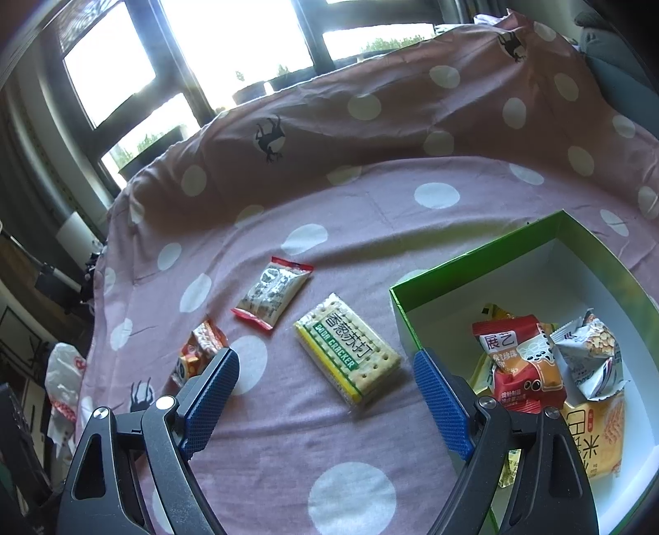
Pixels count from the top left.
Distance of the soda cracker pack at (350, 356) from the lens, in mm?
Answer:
205
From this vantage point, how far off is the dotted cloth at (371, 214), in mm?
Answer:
345
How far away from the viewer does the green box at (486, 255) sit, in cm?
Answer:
17.1
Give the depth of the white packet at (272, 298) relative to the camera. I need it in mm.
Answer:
285
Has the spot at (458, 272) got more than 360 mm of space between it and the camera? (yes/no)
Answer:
no
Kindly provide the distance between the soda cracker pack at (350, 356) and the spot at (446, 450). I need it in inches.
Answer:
4.4
